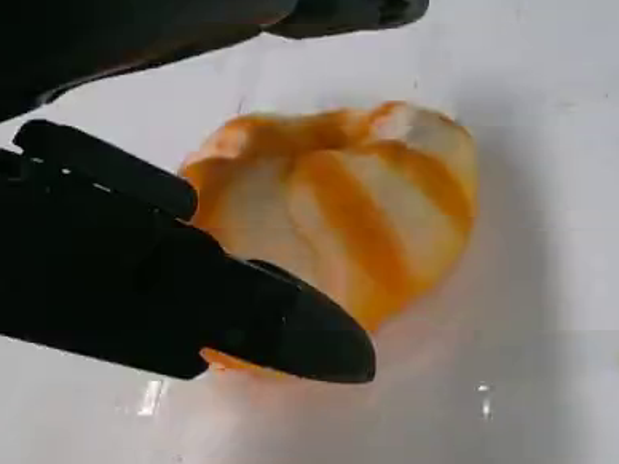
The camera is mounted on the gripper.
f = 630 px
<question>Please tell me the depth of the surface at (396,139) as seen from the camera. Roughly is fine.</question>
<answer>188 millimetres</answer>
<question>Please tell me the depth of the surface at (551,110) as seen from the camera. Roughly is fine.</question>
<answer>218 millimetres</answer>
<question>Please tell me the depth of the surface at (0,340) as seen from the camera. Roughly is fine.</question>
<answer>272 millimetres</answer>
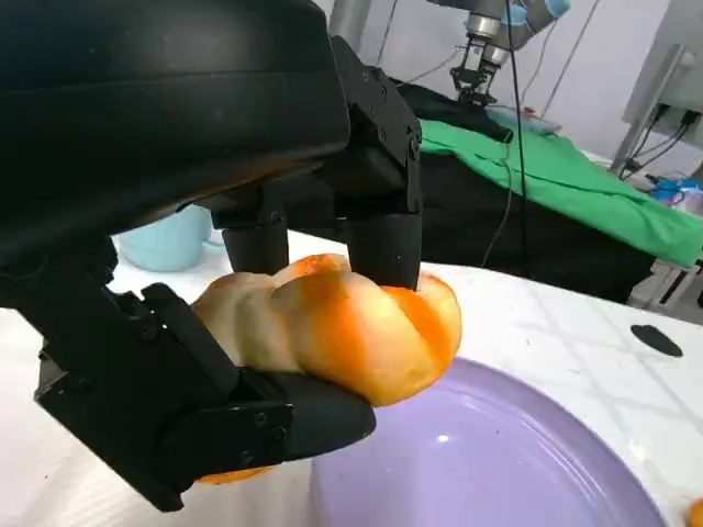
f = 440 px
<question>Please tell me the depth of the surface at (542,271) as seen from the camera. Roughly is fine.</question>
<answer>754 millimetres</answer>
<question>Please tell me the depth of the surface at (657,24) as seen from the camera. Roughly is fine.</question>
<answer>1677 millimetres</answer>
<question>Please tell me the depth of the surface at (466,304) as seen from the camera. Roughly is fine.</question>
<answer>461 millimetres</answer>
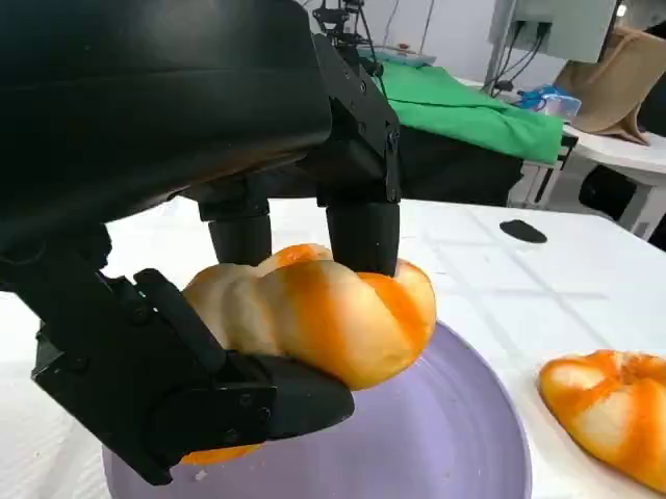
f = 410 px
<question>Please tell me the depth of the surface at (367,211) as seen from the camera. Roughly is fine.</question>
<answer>128 millimetres</answer>
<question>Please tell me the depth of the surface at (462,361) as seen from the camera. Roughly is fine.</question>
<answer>250 millimetres</answer>
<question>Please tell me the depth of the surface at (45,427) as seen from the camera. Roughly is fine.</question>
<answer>194 millimetres</answer>
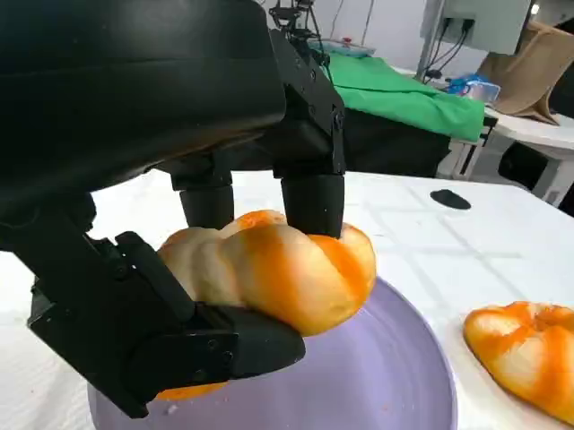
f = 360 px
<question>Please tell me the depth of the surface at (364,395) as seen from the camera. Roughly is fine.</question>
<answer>207 millimetres</answer>
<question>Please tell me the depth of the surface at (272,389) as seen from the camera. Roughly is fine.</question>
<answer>202 millimetres</answer>
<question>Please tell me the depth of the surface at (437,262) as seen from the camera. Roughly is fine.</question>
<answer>359 millimetres</answer>
